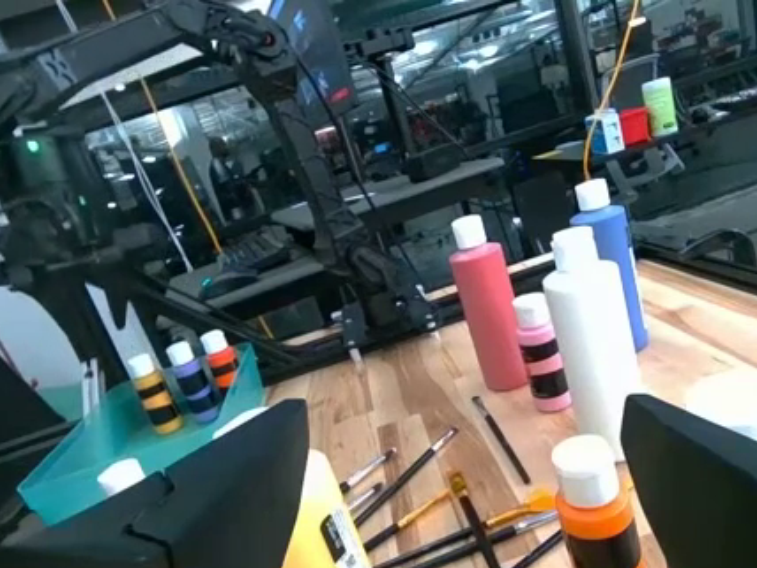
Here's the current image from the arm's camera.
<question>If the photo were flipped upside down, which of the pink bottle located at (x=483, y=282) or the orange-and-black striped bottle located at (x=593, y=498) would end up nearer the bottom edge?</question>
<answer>the pink bottle</answer>
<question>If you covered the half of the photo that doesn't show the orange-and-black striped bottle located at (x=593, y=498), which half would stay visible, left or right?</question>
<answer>right</answer>
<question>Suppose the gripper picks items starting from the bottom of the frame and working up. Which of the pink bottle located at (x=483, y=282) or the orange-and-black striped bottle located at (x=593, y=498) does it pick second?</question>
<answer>the pink bottle</answer>
